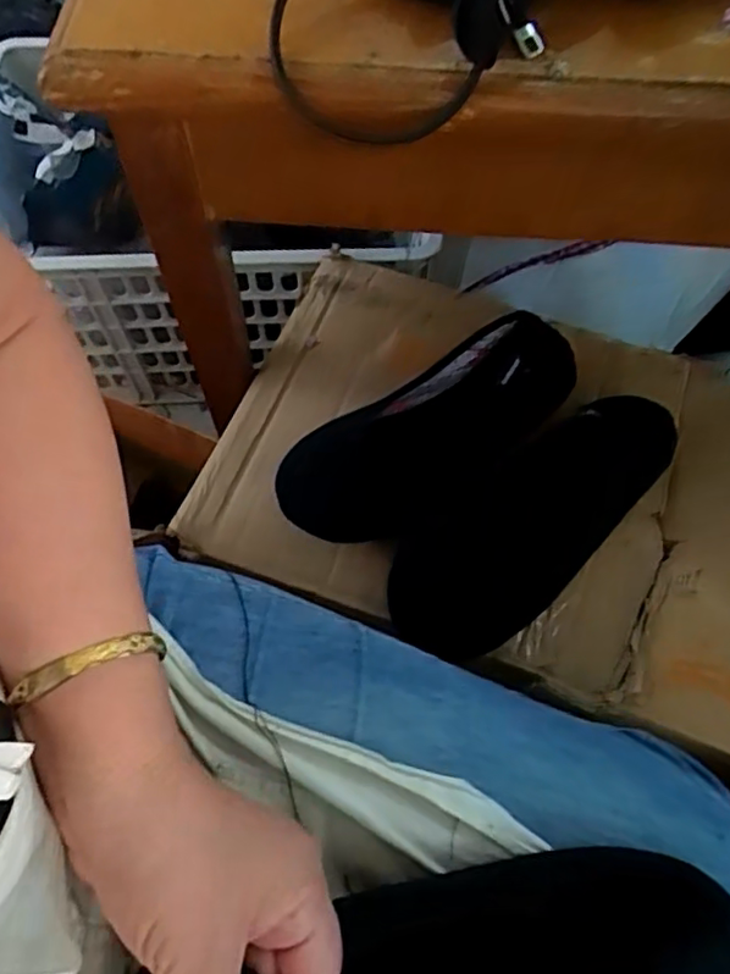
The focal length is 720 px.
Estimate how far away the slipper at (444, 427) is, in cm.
55.9
